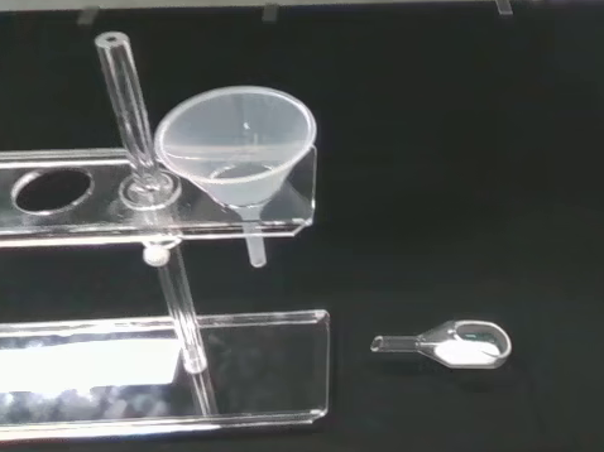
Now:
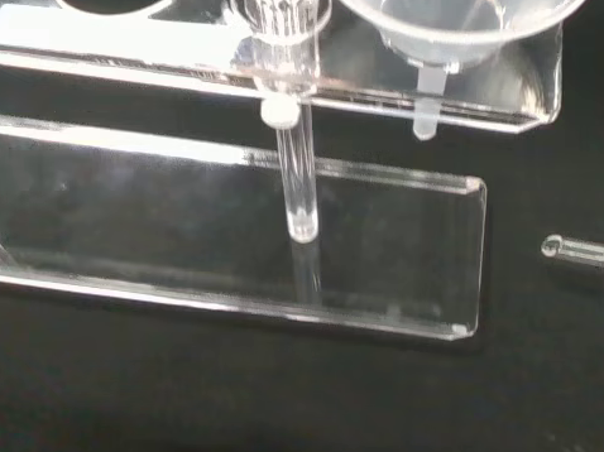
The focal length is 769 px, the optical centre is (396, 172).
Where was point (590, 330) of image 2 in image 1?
[411, 397]
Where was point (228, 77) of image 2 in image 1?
[119, 231]
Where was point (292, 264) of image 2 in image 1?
[190, 390]
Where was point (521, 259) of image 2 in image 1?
[359, 359]
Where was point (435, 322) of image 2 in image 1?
[298, 412]
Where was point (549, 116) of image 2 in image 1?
[309, 220]
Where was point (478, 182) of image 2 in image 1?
[323, 312]
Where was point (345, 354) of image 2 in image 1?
[233, 444]
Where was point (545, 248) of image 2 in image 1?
[372, 346]
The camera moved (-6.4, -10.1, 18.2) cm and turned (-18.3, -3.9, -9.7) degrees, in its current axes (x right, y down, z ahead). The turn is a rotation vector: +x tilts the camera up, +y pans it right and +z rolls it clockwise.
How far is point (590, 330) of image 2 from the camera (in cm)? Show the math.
Same point in image 1: (411, 397)
Lens distortion: small
Without the rotation = (411, 397) rotated by (18.3, 3.9, 9.7) degrees = (446, 150)
Shift in y = 150 − 330 = -180 px
Pixels from centre = 150 − 172 = -22 px
Depth = (focal length × move down − pixels from centre × move ahead) / shift = (769 × (-10.1) − (-22) × 18.2) / (-180) = (-7766.9 − (-400.4)) / (-180) = -7366.5 / (-180) = 40.9 cm
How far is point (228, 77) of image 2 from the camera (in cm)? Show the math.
Same point in image 1: (119, 231)
Lens distortion: small
Without the rotation = (119, 231) rotated by (18.3, 3.9, 9.7) degrees = (183, -61)
Shift in y = -61 − 77 = -138 px
Pixels from centre = -61 − 172 = -233 px
Depth = (focal length × move down − pixels from centre × move ahead) / shift = (769 × (-10.1) − (-233) × 18.2) / (-138) = (-7766.9 − (-4240.6)) / (-138) = -3526.3 / (-138) = 25.6 cm
